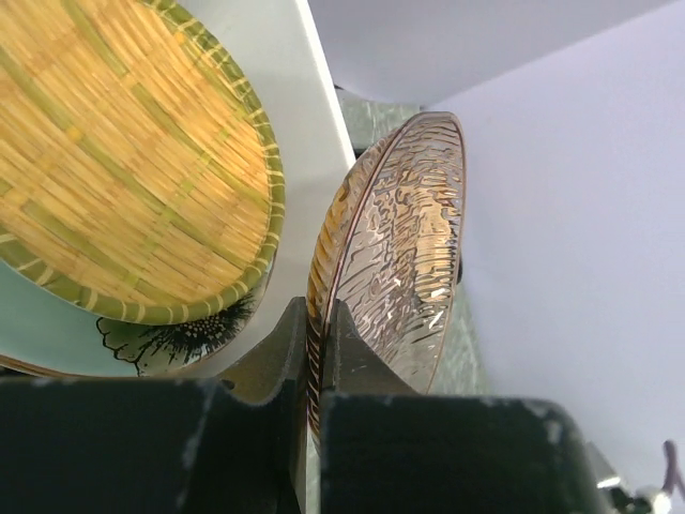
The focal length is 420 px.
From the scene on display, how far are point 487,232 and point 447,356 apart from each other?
0.809ft

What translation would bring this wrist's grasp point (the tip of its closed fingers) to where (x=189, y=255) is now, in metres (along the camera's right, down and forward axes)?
(-0.073, -0.020, 0.070)

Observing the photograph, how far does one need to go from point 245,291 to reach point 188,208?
55 mm

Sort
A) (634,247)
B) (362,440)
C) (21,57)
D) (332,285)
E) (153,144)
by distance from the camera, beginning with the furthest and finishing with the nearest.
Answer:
1. (634,247)
2. (153,144)
3. (21,57)
4. (332,285)
5. (362,440)

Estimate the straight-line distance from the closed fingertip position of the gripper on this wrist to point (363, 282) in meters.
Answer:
0.04

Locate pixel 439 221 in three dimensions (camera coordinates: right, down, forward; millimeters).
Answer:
(50, -20, 214)

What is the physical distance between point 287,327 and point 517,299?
76.2cm

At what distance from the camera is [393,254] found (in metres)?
0.20

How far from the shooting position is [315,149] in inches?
12.77

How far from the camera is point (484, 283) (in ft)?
2.69

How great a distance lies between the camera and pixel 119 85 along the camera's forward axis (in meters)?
0.21

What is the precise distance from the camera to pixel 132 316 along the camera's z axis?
0.578ft

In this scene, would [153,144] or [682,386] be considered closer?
[153,144]

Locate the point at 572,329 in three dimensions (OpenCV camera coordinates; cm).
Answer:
(41.3, 12.4, 74.3)

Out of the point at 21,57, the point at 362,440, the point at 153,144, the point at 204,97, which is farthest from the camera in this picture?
the point at 204,97

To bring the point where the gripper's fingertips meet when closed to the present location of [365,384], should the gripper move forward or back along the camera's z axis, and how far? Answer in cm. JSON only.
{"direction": "back", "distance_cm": 7.3}

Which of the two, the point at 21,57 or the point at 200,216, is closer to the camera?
the point at 21,57

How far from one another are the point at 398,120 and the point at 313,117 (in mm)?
428

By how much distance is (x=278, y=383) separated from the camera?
0.08m

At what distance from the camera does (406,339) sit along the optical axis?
8.14 inches

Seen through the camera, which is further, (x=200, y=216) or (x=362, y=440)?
(x=200, y=216)

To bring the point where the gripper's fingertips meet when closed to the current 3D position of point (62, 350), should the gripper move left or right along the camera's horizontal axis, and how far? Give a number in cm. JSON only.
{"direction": "left", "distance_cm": 10.5}

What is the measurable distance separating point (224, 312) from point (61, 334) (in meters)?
0.08

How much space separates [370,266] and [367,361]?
0.10 metres

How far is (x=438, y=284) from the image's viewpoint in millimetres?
218

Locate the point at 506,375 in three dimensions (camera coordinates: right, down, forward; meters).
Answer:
(0.334, 0.233, 0.840)

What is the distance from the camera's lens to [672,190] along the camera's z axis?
0.61m
